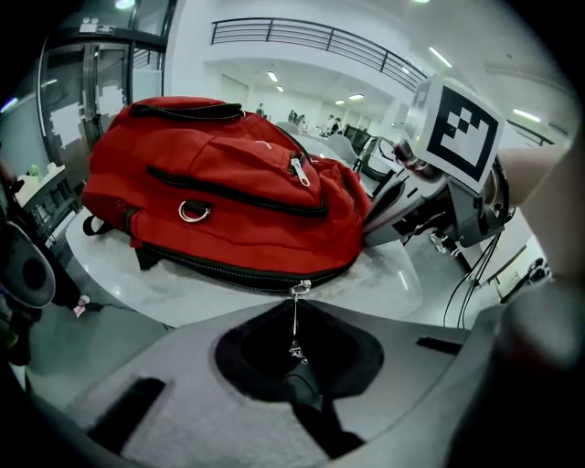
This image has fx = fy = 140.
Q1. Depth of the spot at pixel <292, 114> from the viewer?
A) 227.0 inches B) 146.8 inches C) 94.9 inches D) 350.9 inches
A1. B) 146.8 inches

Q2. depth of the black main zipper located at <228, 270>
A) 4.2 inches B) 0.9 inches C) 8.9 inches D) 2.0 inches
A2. A) 4.2 inches

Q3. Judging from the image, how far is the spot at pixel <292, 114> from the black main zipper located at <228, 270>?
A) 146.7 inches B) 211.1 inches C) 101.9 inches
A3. B) 211.1 inches

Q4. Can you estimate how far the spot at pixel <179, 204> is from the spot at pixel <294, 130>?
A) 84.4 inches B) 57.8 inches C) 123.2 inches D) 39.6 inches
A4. B) 57.8 inches

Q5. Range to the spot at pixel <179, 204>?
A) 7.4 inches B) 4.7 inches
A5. B) 4.7 inches

